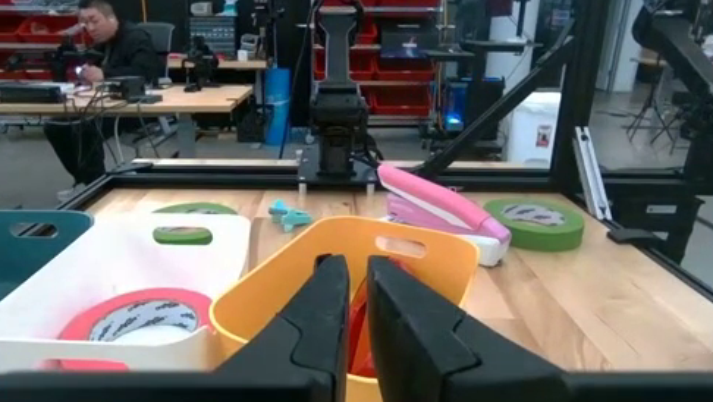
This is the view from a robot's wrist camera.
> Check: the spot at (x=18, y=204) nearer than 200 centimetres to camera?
no
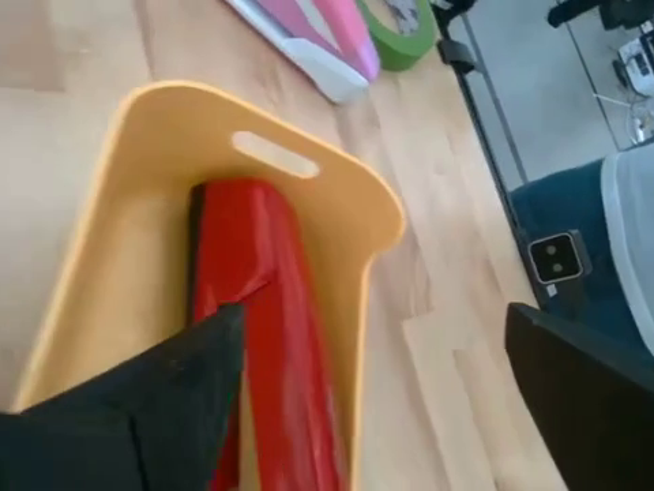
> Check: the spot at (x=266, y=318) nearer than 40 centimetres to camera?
yes
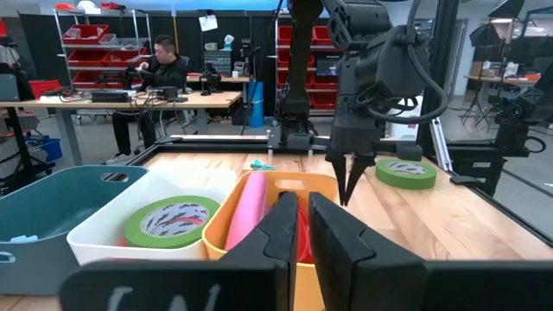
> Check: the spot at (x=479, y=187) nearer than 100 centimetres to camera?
yes
